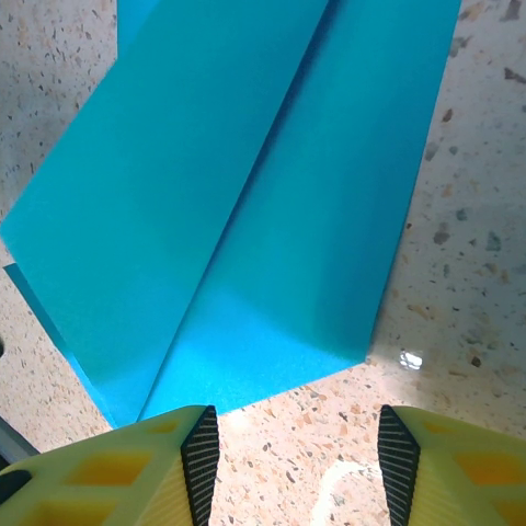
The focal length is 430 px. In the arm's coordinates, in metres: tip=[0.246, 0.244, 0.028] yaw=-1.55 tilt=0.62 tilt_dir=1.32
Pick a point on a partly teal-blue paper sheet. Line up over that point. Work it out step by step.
Partly teal-blue paper sheet: pixel (276, 317)
Going straight down, the gripper lands at: (348, 379)
Error right in the picture ≈ -0.022 m
Error up in the picture ≈ 0.013 m
Picture right, in the arm's axes = (cos(yaw), sin(yaw)) = (cos(-1.55), sin(-1.55)) = (0.021, -1.000)
Picture up, in the arm's axes = (-sin(yaw), cos(yaw)) = (1.000, 0.021)
Move = error right × picture right + error up × picture up = -0.022 × (0.021, -1.000) + 0.013 × (1.000, 0.021) = (0.013, 0.022) m
Goal = tip + move = (0.246, 0.244) + (0.013, 0.022) = (0.259, 0.266) m
Distance to move = √(0.013² + 0.022²) = 0.026 m
Lined up already (within 0.02 m)? 0.026 ≥ 0.02, so no
